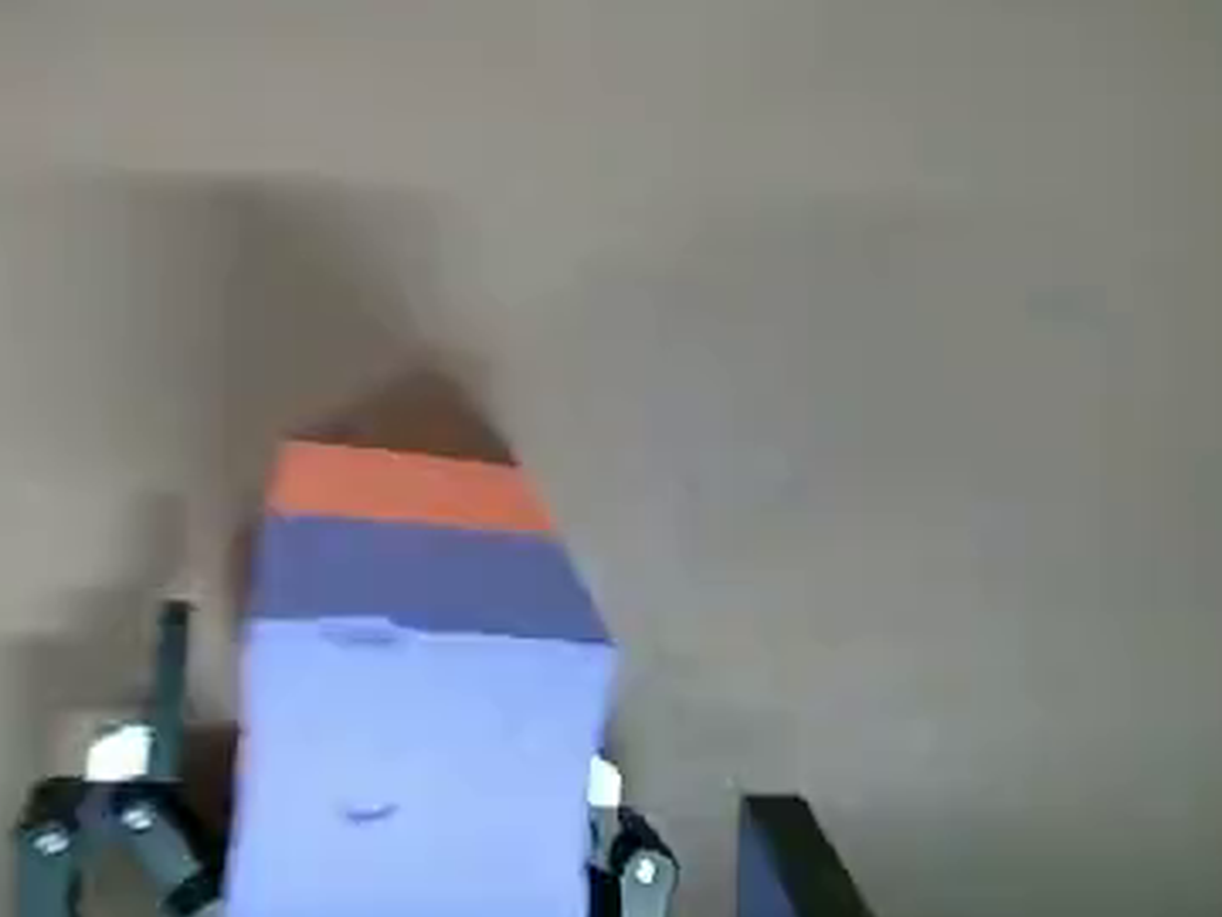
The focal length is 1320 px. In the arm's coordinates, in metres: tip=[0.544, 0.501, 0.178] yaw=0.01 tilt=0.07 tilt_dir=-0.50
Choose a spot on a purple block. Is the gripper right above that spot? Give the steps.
Purple block: pixel (432, 663)
Where the gripper would land: (358, 669)
Gap right in the image ≈ 0.011 m
Gap up in the image ≈ 0.000 m
Image right, in the arm's axes = (cos(yaw), sin(yaw)) = (cos(0.01), sin(0.01)) = (1.000, 0.010)
Image up, in the arm's axes = (-sin(yaw), cos(yaw)) = (-0.010, 1.000)
Move = gap right · image right + gap up · image up = 0.011 · (1.000, 0.010) + 0.000 · (-0.010, 1.000) = (0.011, 0.000) m
New position = tip + move = (0.544, 0.501) + (0.011, 0.000) = (0.555, 0.501) m
Distance to move = √(0.011² + 0.000²) = 0.011 m
Lined up (within 0.02 m)? 0.011 < 0.02, so yes
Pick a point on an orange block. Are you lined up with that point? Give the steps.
Orange block: pixel (347, 483)
Where the gripper would land: (358, 669)
Gap right in the image ≈ -0.002 m
Gap up in the image ≈ 0.006 m
Image right, in the arm's axes = (cos(yaw), sin(yaw)) = (cos(0.01), sin(0.01)) = (1.000, 0.010)
Image up, in the arm's axes = (-sin(yaw), cos(yaw)) = (-0.010, 1.000)
Move = gap right · image right + gap up · image up = -0.002 · (1.000, 0.010) + 0.006 · (-0.010, 1.000) = (-0.002, 0.006) m
New position = tip + move = (0.544, 0.501) + (-0.002, 0.006) = (0.542, 0.507) m
Distance to move = √((-0.002)² + 0.006²) = 0.006 m
Lined up (within 0.02 m)? 0.006 < 0.02, so yes
